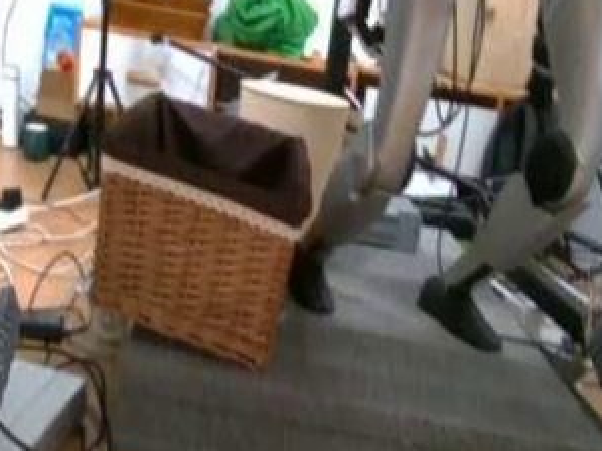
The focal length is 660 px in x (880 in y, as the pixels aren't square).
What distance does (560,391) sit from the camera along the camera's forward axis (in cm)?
117.0

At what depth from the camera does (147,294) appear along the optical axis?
3.253 ft

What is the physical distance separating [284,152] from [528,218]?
1.529 feet

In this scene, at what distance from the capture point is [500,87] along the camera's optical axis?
2497 millimetres

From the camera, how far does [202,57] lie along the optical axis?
7.275 ft

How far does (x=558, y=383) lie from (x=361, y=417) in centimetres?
42.9

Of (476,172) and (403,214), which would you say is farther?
(476,172)

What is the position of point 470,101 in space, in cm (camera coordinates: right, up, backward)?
(59.7, 32.6, -244.9)

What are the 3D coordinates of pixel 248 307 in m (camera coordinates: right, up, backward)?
(-0.081, -0.094, -0.994)

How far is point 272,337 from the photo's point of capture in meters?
1.025

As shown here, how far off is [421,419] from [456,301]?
36.6 cm

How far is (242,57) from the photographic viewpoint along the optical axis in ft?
7.663

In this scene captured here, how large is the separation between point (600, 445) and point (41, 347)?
950mm

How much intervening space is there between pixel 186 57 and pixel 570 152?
4.878 feet

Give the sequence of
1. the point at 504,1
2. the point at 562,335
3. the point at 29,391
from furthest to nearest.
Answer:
the point at 504,1 → the point at 562,335 → the point at 29,391

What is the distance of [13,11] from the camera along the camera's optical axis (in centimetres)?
252.3

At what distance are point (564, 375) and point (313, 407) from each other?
25.40 inches

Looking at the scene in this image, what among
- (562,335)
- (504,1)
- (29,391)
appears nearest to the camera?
(29,391)

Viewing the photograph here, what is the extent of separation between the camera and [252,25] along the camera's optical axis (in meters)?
2.313

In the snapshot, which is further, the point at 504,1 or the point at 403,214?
the point at 504,1

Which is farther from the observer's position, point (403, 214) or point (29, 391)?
point (403, 214)

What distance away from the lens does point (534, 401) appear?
1.117m

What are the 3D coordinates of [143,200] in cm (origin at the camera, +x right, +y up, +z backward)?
(-23.2, 2.8, -95.4)
